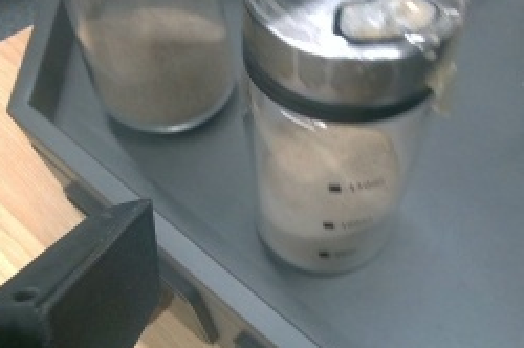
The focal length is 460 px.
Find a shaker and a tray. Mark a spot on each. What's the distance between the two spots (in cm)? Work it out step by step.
Shaker: at (355, 5), depth ~ 10.2 cm
Tray: at (424, 342), depth ~ 16.1 cm
Offset in the image plane ~ 10.0 cm
Depth offset = 16.1 - 10.2 = 5.9 cm
Distance = sqrt(offset in the image plane**2 + depth offset**2) = sqrt(10.0**2 + 5.9**2) = 11.6 cm
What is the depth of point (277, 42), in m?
0.10
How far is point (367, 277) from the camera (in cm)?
17.3
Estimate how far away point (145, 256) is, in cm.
8.9
